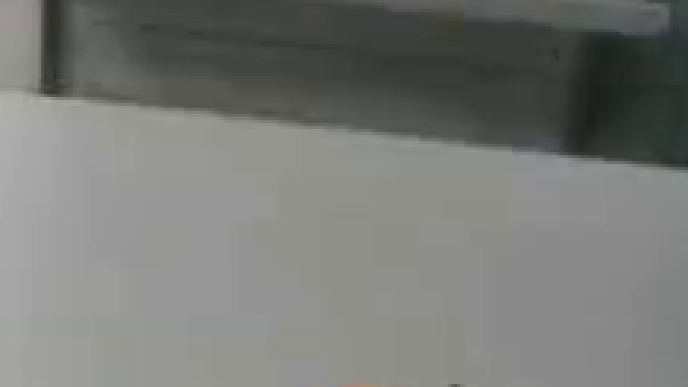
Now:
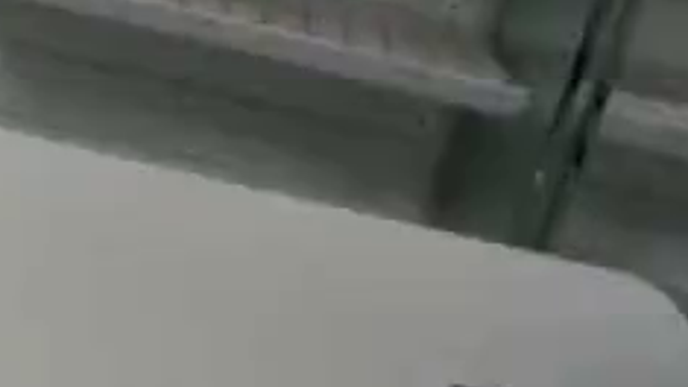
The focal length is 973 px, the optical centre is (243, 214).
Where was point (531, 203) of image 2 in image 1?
[686, 123]
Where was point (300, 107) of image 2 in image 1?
[425, 54]
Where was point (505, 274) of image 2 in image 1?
[685, 201]
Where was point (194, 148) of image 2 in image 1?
[322, 108]
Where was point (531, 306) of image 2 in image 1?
out of view
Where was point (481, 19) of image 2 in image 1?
out of view
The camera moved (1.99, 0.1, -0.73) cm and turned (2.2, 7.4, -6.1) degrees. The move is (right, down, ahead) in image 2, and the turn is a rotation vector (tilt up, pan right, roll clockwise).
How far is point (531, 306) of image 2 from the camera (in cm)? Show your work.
Match in image 1: out of view, so can't triangulate
Depth ≈ 56.4 cm
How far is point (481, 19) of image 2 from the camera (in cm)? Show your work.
Match in image 1: out of view, so can't triangulate
Depth ≈ 159.7 cm
